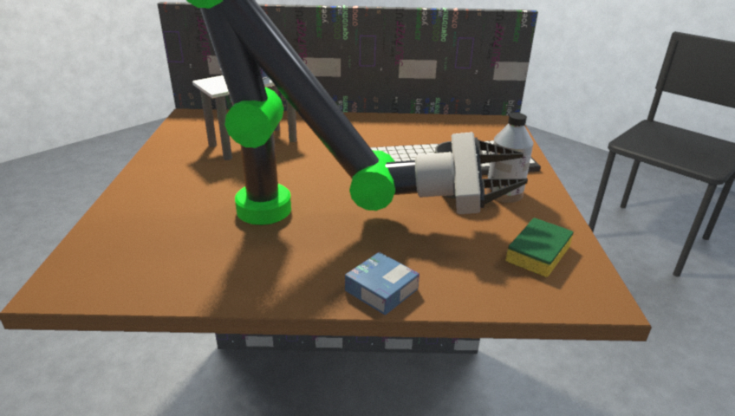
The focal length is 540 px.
**Question:** camera to the sponge at (539, 247) distance pls
**Answer:** 31.8 inches.

**Question:** Please determine whether the bottle at (512, 167) is closer to the camera than pixel (601, 237). Answer yes or no.
**Answer:** Yes.

**Question:** depth from camera for pixel (409, 358)
**Answer:** 71.2 inches.

